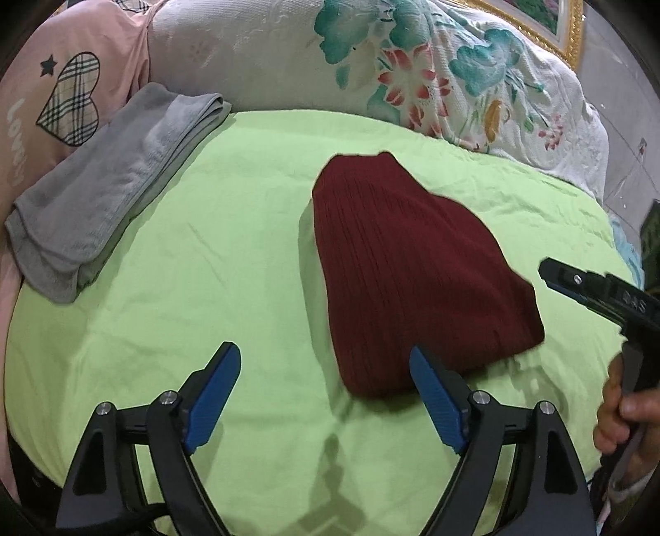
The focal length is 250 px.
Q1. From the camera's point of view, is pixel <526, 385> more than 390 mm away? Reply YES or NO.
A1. NO

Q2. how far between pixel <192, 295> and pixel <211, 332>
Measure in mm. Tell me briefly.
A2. distance from pixel <192, 295> to pixel <211, 332> is roughly 50 mm

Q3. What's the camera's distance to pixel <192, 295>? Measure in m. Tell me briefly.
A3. Pixel <192, 295> sits 0.234 m from the camera.

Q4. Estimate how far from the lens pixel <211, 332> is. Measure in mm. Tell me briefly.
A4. The range from the camera to pixel <211, 332> is 213 mm.

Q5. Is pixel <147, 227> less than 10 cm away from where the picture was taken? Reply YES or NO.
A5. NO

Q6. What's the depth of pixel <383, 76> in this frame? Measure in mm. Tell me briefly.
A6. The distance between the lens and pixel <383, 76> is 389 mm.

